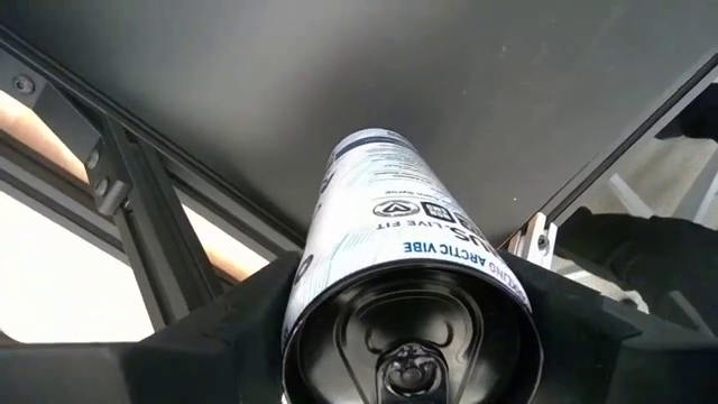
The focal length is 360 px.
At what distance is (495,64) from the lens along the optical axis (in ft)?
0.646

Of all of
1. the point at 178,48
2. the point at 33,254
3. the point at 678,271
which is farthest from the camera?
the point at 678,271

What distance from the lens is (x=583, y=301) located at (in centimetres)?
7.1

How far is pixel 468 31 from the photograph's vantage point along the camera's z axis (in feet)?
0.626

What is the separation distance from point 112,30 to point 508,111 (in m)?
0.218

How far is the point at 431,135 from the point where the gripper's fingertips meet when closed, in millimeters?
122

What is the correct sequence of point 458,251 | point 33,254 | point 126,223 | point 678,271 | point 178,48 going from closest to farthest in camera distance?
point 458,251 < point 126,223 < point 178,48 < point 33,254 < point 678,271

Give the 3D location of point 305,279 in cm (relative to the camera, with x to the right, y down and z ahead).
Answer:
(-1.2, 1.5, 7.6)

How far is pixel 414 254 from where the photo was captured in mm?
66

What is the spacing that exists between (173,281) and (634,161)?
0.834ft

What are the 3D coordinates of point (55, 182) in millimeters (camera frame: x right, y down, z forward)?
(-170, -13, 199)

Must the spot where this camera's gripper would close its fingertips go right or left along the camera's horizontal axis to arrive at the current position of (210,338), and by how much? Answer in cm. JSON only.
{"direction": "left", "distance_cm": 3.5}

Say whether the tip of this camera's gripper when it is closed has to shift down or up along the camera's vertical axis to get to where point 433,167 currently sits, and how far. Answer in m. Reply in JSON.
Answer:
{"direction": "up", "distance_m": 0.042}

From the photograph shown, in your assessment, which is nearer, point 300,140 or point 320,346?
point 320,346

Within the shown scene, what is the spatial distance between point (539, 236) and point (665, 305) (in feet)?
1.714

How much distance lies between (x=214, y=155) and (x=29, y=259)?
0.138 metres

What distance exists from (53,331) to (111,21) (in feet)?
0.702

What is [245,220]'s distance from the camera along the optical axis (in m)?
0.208

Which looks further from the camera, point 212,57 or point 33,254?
point 33,254

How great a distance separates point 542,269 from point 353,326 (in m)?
0.048

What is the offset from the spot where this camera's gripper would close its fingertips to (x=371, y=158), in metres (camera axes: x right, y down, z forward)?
(-0.007, -0.036, 0.018)

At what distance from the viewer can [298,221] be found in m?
0.230

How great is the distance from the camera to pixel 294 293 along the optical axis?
0.252 feet

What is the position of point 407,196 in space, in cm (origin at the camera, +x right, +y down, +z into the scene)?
(1.1, -0.2, 8.9)

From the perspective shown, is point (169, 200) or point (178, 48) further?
point (178, 48)

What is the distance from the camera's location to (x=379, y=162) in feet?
0.396

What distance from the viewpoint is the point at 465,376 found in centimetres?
7.2
